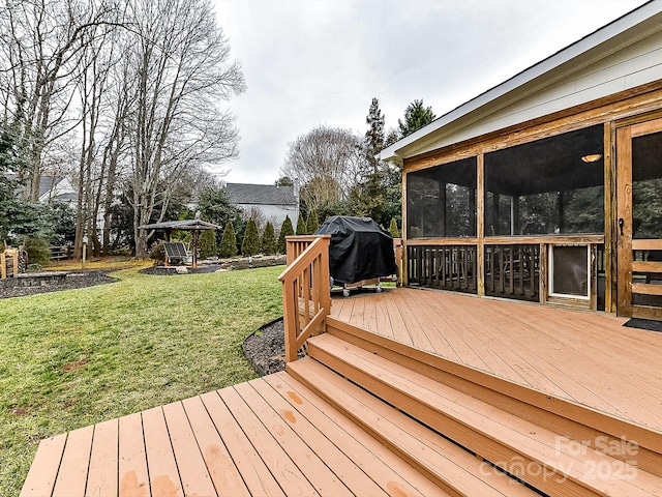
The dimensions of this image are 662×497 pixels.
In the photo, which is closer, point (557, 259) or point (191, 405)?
point (191, 405)

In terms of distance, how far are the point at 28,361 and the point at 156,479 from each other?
3.50m

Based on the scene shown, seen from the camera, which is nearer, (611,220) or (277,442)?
(277,442)

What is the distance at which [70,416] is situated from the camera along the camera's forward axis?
2.83 meters

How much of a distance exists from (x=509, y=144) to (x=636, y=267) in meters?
2.09

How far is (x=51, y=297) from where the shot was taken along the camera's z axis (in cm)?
701

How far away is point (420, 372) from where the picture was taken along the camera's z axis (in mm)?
2352

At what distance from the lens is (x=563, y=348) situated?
2.39 meters

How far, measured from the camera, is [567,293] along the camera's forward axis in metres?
3.85

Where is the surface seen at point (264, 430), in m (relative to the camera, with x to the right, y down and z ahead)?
(-0.46, 1.26, 2.14)

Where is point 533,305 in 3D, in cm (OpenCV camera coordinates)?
(263, 75, 402)

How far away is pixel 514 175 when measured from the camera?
4.54m

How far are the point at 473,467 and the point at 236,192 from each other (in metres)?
28.3

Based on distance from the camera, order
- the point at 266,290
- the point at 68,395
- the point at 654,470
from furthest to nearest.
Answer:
the point at 266,290 > the point at 68,395 > the point at 654,470

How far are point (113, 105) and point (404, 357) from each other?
19.7 metres

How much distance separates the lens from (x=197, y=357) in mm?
4082

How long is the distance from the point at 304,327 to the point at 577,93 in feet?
13.5

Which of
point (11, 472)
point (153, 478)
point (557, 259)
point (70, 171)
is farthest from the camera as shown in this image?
point (70, 171)

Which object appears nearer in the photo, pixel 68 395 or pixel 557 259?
pixel 68 395

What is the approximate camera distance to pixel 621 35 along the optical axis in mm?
3055

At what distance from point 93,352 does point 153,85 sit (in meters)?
16.2

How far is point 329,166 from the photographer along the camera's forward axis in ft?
68.5

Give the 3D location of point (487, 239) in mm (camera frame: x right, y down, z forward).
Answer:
(2335, -131, 4602)
